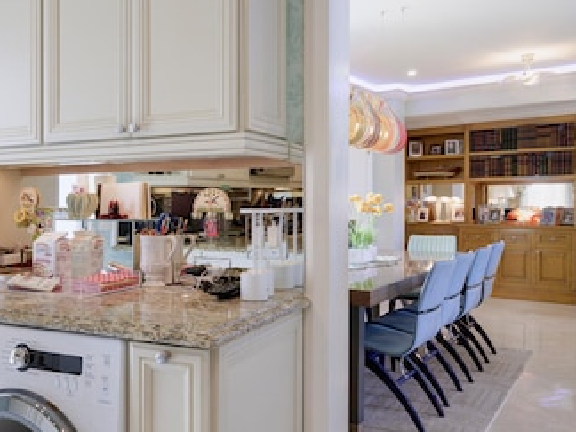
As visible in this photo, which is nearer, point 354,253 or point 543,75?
point 354,253

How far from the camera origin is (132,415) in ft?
4.66

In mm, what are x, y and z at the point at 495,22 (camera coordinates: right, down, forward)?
(1724, -1664, 5418)

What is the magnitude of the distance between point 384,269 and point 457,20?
7.75 feet

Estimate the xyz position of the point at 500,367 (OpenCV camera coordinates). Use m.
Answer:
(1.60, 1.18, 4.90)

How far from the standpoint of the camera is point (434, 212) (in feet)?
29.3

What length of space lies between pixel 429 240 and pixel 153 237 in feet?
15.1

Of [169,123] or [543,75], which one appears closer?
[169,123]

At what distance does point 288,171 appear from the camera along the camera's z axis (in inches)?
80.0

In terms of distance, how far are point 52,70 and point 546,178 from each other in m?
7.46

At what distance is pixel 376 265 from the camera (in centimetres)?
450

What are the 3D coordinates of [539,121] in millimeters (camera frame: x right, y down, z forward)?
(3153, -1214, 8243)

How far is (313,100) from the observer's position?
1.95 metres

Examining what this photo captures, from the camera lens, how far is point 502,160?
8508mm

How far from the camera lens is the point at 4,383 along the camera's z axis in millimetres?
1517

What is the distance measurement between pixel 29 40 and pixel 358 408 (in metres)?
2.58

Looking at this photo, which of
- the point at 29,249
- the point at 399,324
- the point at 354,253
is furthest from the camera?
the point at 354,253

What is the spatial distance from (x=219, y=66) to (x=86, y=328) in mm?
854

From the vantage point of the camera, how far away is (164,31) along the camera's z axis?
1.80m

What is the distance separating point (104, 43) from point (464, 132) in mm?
7432

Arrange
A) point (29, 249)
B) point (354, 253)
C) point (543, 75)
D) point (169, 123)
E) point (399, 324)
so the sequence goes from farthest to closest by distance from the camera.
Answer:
1. point (543, 75)
2. point (354, 253)
3. point (399, 324)
4. point (29, 249)
5. point (169, 123)

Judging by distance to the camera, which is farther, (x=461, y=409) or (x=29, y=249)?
(x=461, y=409)

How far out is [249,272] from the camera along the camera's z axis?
1.80m
